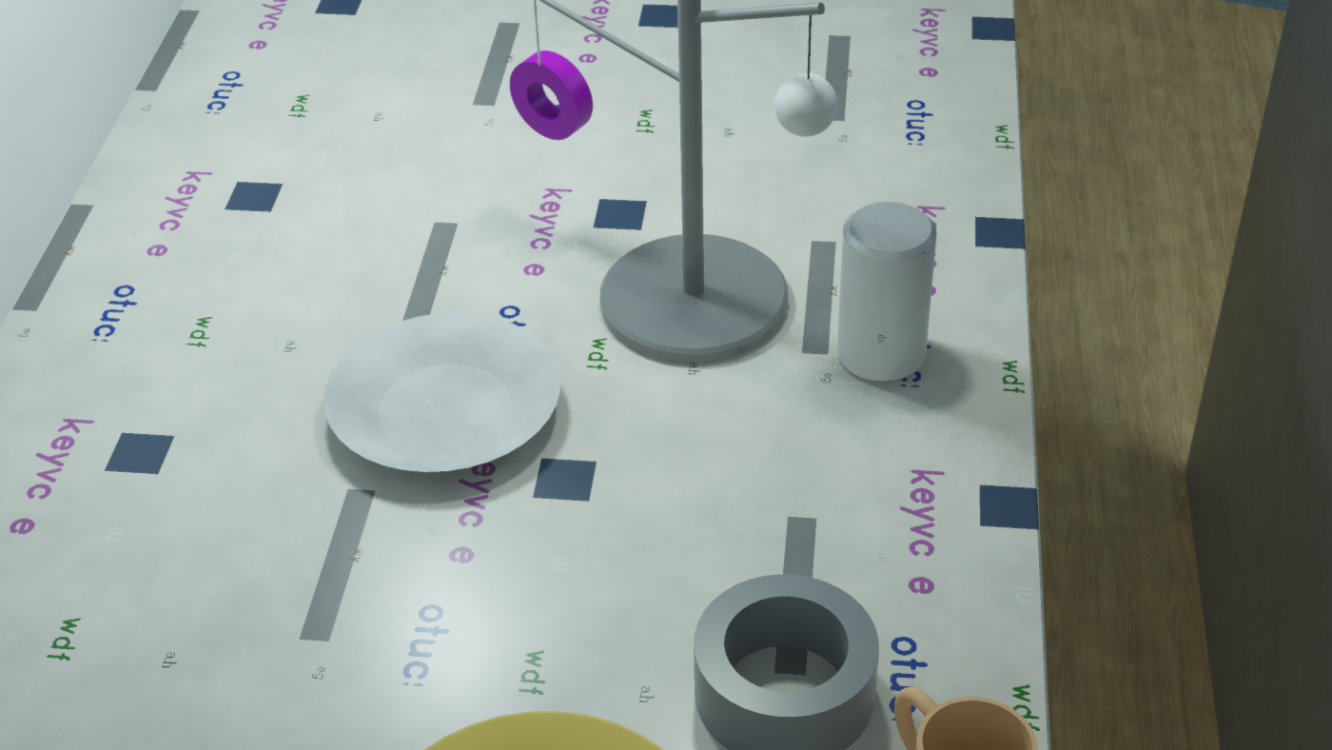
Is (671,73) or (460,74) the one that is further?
(460,74)

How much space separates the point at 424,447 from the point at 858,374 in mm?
322

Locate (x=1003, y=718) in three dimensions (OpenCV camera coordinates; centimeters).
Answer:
(19.3, 19.6, 110.6)

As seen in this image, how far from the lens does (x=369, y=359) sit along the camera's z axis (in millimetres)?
1434

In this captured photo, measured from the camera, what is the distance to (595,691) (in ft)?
4.00

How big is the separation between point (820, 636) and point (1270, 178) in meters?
1.20

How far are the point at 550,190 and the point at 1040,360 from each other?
1379 mm

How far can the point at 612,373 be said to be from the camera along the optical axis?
1.44 m

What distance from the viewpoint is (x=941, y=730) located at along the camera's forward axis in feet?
3.66

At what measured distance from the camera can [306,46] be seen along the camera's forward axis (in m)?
1.79

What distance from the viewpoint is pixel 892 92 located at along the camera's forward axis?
1711 millimetres

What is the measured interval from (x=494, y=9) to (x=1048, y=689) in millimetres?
1109

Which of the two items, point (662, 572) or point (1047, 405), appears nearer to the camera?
point (662, 572)

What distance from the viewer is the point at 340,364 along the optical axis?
4.662 ft

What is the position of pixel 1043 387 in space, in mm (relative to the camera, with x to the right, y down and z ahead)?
(542, 18, 2781)

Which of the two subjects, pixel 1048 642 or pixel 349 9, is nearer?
pixel 349 9

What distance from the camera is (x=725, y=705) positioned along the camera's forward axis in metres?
1.16
